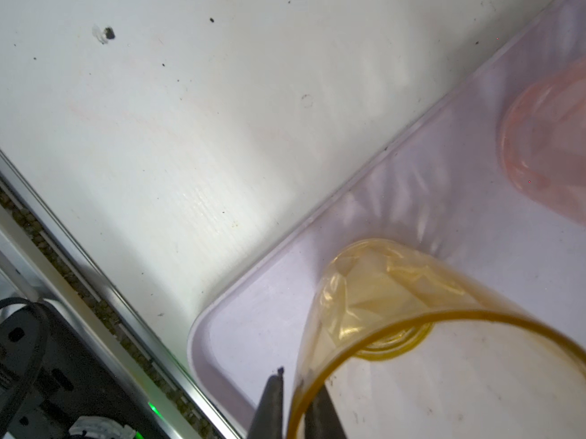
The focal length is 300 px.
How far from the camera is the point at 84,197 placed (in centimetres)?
16.2

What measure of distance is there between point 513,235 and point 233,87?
155 mm

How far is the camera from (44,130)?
6.13 inches

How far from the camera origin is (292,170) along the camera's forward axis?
15.3 cm

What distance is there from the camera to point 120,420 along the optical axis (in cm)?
18.3

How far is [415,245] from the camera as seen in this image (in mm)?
156

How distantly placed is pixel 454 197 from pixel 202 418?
0.206m

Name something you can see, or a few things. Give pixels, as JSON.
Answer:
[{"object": "amber glass", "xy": [399, 309]}]

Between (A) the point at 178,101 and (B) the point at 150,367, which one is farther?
(B) the point at 150,367

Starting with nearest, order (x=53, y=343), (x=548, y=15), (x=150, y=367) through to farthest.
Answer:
(x=548, y=15) → (x=53, y=343) → (x=150, y=367)

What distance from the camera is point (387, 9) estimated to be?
136mm

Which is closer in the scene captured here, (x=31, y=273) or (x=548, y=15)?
(x=548, y=15)

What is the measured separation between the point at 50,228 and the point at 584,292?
297 millimetres

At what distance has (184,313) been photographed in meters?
0.174

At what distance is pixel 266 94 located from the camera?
14.6 centimetres

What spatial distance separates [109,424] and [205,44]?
0.204m

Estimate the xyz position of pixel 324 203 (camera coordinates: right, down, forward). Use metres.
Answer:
(0.016, -0.007, 0.149)

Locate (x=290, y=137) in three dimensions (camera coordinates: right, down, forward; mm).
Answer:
(-1, -38, 150)
